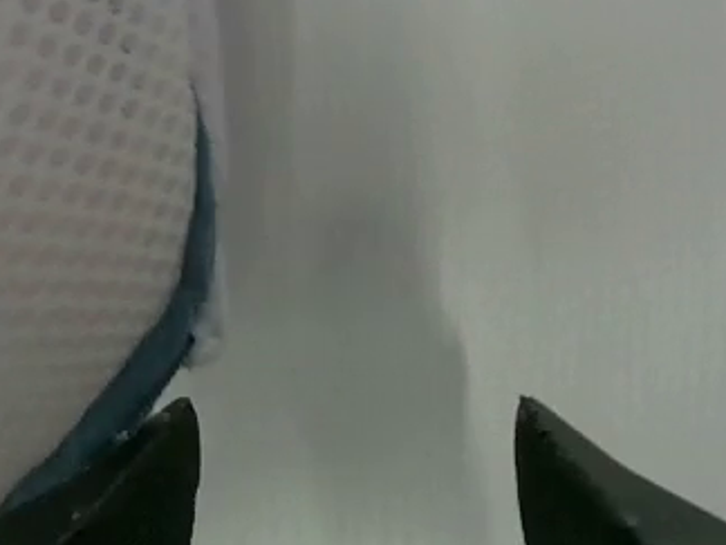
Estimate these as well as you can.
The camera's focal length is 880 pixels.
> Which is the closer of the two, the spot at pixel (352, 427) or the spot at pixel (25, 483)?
The spot at pixel (25, 483).
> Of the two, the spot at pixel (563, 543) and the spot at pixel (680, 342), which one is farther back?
The spot at pixel (680, 342).
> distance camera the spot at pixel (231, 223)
16.2 centimetres.
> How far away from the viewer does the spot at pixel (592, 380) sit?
17.5 centimetres.
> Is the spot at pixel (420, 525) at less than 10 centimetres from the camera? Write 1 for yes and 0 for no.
0
